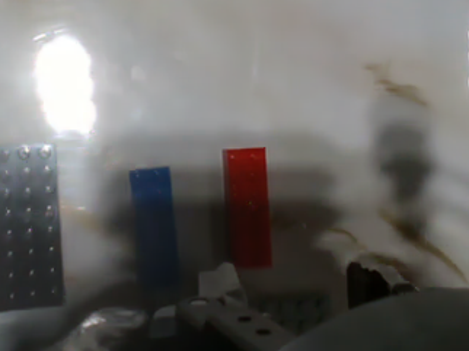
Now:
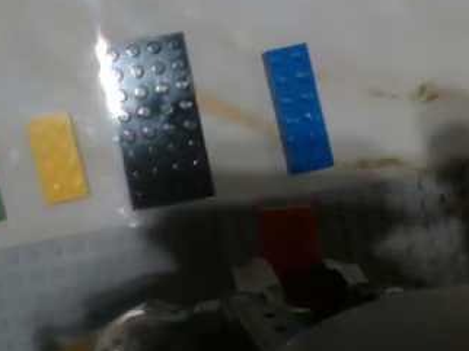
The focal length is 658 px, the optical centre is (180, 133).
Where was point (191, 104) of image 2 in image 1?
[54, 212]
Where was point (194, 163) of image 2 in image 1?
[51, 271]
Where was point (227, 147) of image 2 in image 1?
[81, 258]
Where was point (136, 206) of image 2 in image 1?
out of view
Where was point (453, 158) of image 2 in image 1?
[300, 288]
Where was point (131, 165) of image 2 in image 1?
out of view
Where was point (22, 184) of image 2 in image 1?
out of view
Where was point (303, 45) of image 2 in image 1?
[166, 171]
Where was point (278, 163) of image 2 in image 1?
[133, 278]
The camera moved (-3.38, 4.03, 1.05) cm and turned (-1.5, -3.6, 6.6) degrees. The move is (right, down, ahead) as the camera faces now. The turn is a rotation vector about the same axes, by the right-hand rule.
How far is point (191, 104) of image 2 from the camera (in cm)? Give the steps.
In image 1: (54, 212)
Lens distortion: small
Without the rotation = (54, 212) rotated by (1.5, 3.6, -6.6) degrees = (105, 205)
Parallax in y = 205 − 104 = 101 px
Pixels from centre = 205 − 133 = 72 px
Depth = (focal length × move down − pixels from centre × move ahead) / parallax = (658 × 4.03 − 72 × 1.05) / 101 = (2651.74 − 75.6) / 101 = 2576.14 / 101 = 25.5 cm
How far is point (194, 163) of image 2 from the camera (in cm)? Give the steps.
In image 1: (51, 271)
Lens distortion: small
Without the rotation = (51, 271) rotated by (1.5, 3.6, -6.6) degrees = (109, 263)
Parallax in y = 263 − 163 = 100 px
Pixels from centre = 263 − 133 = 130 px
Depth = (focal length × move down − pixels from centre × move ahead) / parallax = (658 × 4.03 − 130 × 1.05) / 100 = (2651.74 − 136.5) / 100 = 2515.24 / 100 = 25.2 cm
